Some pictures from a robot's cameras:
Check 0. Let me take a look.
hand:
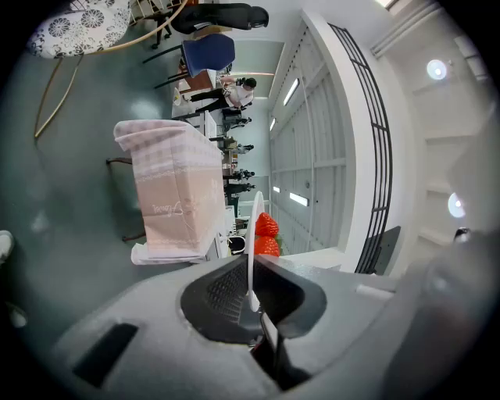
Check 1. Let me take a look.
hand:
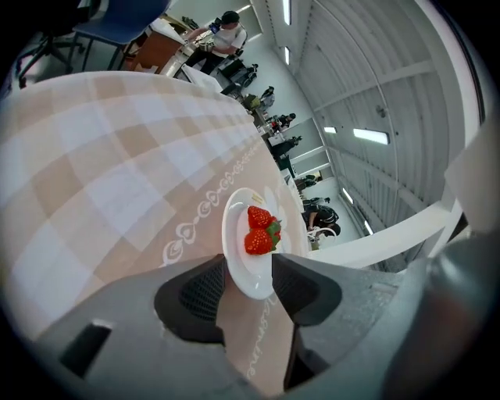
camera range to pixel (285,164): 5.2 metres
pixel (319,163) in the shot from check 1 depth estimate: 4.9 metres
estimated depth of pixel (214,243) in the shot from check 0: 1.4 metres
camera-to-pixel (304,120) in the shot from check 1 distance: 4.4 metres
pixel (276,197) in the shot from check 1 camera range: 0.3 metres
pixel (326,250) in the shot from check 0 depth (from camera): 1.7 metres
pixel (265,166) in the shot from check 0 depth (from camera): 5.2 metres
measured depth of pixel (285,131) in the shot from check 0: 4.2 metres
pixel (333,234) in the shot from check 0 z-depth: 2.2 metres
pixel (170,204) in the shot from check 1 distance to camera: 0.1 metres
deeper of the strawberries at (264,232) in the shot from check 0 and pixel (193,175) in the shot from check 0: pixel (193,175) in the shot from check 0
